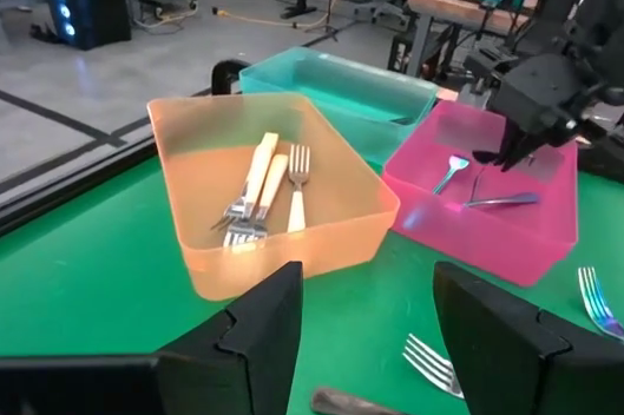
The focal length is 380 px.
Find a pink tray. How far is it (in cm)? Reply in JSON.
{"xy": [510, 239], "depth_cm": 33.6}
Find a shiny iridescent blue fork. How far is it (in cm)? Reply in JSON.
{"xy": [609, 325], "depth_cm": 34.3}
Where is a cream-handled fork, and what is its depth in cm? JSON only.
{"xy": [300, 150], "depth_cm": 49.1}
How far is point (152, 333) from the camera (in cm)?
28.2
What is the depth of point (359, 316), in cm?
31.9
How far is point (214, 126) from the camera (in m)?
0.471
